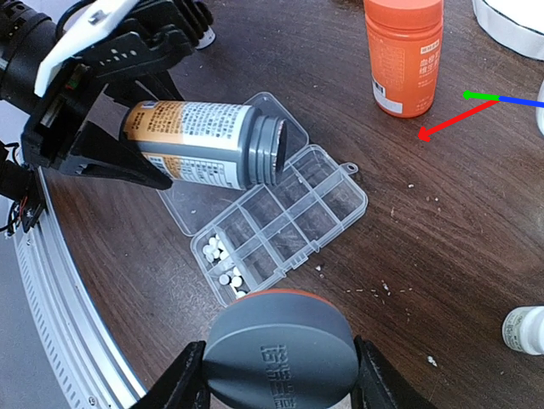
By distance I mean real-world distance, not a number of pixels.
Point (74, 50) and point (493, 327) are 27 cm apart.
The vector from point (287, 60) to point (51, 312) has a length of 42 cm.
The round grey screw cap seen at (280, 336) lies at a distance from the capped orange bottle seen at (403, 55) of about 17 cm.
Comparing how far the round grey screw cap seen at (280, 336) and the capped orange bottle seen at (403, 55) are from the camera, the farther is the capped orange bottle.
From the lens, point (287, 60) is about 28 cm away.
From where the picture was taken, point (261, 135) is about 16 cm away.
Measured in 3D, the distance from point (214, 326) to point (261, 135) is 11 cm.
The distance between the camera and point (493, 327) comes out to 14 cm.
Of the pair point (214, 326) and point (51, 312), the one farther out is point (51, 312).
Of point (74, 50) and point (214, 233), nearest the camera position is point (74, 50).
